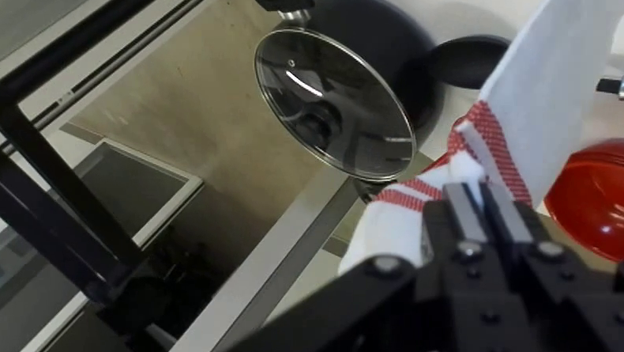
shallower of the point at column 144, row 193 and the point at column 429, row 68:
The point at column 429, row 68
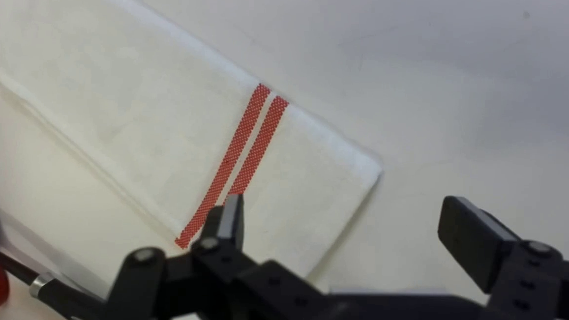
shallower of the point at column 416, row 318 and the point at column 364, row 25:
The point at column 416, row 318
